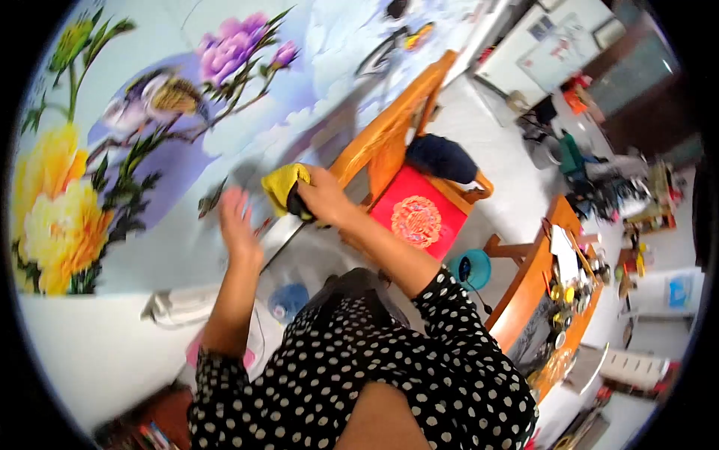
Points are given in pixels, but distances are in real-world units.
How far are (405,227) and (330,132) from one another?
53.7cm

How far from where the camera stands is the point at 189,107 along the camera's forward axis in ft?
0.818

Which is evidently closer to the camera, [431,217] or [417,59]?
[417,59]

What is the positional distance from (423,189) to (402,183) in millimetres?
101

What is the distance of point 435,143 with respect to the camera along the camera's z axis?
893mm

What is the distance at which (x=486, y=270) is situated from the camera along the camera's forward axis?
1279 millimetres

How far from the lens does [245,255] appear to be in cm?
32.8

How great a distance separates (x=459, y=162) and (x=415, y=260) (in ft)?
2.278

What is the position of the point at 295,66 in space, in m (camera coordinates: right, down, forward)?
(-0.126, -0.287, 0.372)

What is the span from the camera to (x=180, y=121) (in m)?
0.250

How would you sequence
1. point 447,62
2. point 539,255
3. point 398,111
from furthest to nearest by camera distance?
point 539,255, point 447,62, point 398,111

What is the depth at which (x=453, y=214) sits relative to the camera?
1.049m

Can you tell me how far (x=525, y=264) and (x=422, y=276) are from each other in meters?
0.767

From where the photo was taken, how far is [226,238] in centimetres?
32.5

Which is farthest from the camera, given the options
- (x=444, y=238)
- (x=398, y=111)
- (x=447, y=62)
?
(x=444, y=238)

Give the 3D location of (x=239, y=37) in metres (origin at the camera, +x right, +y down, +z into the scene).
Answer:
(-0.175, -0.253, 0.225)

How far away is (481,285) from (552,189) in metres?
1.163

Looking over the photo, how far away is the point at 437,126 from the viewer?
4.638 ft

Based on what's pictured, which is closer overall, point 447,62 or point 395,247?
point 395,247

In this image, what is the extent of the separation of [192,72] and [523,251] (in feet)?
4.131

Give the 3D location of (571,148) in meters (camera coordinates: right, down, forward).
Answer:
(2.057, -0.629, 1.457)

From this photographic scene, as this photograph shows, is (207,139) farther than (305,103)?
No

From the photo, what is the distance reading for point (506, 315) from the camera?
72.2 centimetres
